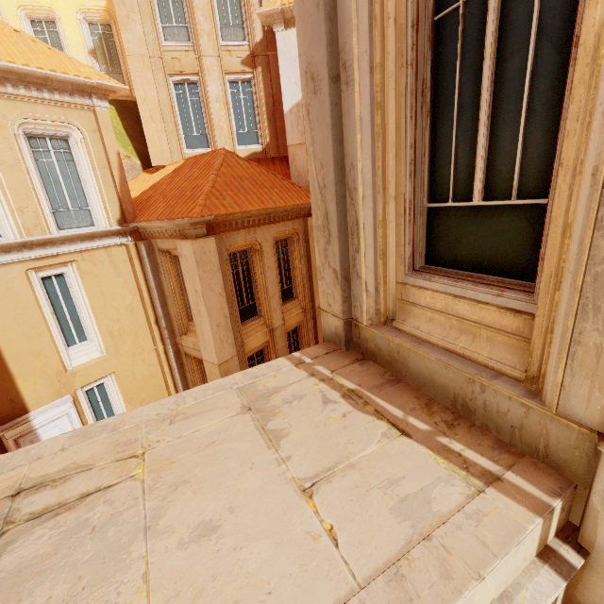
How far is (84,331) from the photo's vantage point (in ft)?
32.2

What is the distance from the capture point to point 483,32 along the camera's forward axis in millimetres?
2043

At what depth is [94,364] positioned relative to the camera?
9.77 metres

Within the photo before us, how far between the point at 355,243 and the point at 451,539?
2.39 meters

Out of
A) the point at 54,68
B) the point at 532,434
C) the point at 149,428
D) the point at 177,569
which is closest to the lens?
the point at 177,569

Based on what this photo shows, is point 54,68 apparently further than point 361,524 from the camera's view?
Yes

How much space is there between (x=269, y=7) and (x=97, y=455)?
48.1 feet

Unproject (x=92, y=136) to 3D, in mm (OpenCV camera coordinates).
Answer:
(-6193, -4885, 8906)

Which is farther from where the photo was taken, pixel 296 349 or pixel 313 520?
pixel 296 349

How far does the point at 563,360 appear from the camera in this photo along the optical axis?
1.67 meters

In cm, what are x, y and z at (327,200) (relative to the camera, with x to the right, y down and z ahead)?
(26, -106, 316)

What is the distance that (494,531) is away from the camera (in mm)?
1578

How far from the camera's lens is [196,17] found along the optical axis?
38.4ft

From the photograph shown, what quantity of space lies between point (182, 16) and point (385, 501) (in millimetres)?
16922

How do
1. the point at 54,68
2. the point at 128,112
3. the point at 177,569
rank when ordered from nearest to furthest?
1. the point at 177,569
2. the point at 54,68
3. the point at 128,112

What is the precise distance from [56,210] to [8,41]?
395 centimetres

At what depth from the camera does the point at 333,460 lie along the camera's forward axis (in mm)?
2119

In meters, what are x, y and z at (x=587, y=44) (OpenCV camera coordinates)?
(1.34, -1.20, 1.42)

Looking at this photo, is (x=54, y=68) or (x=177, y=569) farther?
(x=54, y=68)

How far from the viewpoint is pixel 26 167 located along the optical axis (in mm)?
7887

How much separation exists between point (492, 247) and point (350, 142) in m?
1.53

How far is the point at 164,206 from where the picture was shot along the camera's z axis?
9578 millimetres

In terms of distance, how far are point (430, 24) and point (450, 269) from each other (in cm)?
190
